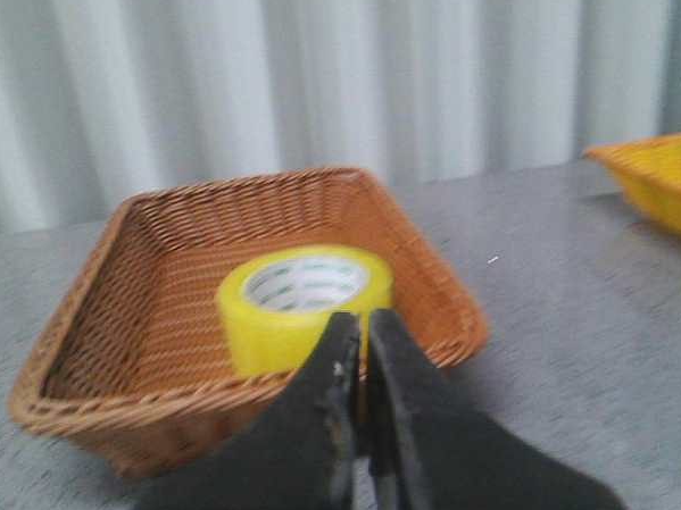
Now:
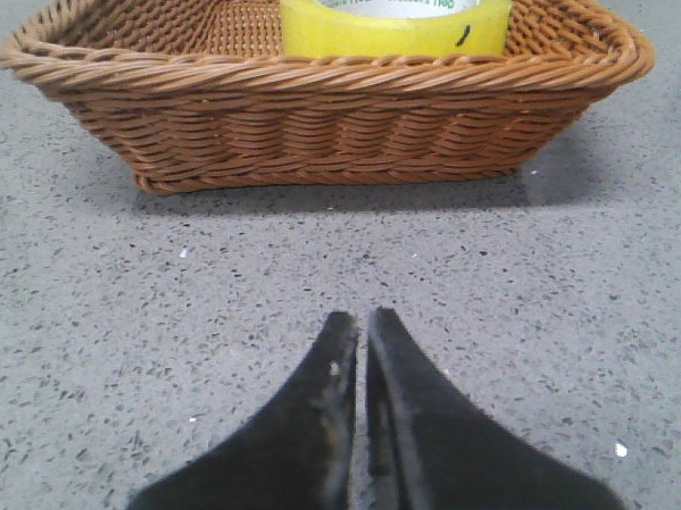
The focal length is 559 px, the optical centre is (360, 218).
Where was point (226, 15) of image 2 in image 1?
[175, 266]
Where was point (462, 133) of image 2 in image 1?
hidden
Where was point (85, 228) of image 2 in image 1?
out of view
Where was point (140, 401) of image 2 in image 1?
out of view
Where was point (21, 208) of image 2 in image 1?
out of view
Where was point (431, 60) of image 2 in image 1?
hidden
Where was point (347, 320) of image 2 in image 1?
on the gripper
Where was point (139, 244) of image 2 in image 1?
out of view
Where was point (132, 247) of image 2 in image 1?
out of view
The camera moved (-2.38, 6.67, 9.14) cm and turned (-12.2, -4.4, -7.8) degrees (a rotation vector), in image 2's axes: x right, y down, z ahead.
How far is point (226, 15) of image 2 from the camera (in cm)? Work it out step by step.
Match in image 1: (175, 266)
Lens distortion: small
With the camera's turn undone = (175, 266) rotated by (12.2, 4.4, 7.8) degrees = (223, 125)
Disparity in y = 125 − 15 = 110 px
Pixels from centre = 125 − 218 = -93 px
Depth = (focal length × move down − pixels from centre × move ahead) ÷ disparity = (559 × 6.67 − (-93) × 9.14) ÷ 110 = (3728.53 − (-850.02)) ÷ 110 = 4578.55 ÷ 110 = 41.6 cm
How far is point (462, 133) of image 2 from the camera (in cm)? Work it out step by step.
Match in image 1: hidden, so can't triangulate
Depth by eye ≈ 22.3 cm
